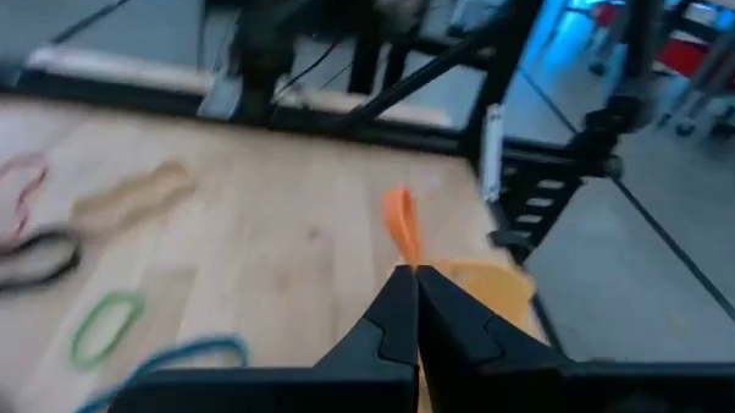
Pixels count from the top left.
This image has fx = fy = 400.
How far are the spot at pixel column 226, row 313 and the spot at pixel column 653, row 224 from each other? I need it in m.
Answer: 2.53 metres
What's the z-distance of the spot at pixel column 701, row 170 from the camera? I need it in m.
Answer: 2.87 metres
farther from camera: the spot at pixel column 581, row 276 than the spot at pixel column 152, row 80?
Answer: yes
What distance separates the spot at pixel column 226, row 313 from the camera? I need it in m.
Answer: 0.38 metres
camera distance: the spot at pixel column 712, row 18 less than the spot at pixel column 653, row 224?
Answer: no
